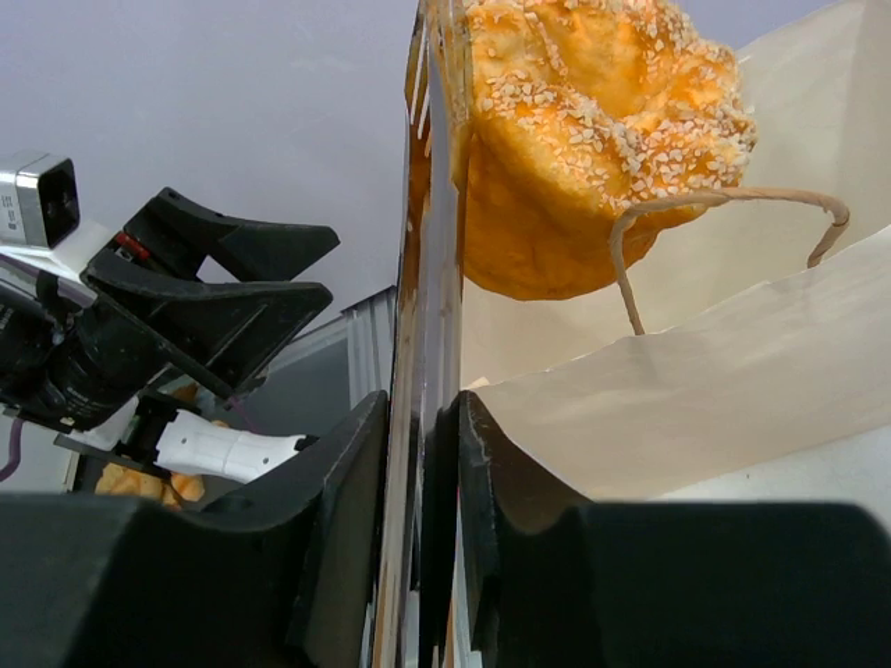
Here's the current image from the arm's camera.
**Question:** To spot the bun at <585, 138> near the beginning of an edge-to-edge sweep of the photo, should the sweep begin at the right or left edge?
A: left
B: right
**Answer:** B: right

**Question:** Would cropping away the left half of this picture keep the bun at <585, 138> in view?
A: yes
B: no
**Answer:** A: yes

**Question:** In a horizontally flipped print of this photo, which half, left or right, should you tell a friend to check for the part of the bag at <695, 391>?
A: right
B: left
**Answer:** B: left

**Question:** Would the test x > width / 2 evaluate to true for the bag at <695, 391>?
A: no
B: yes
**Answer:** B: yes

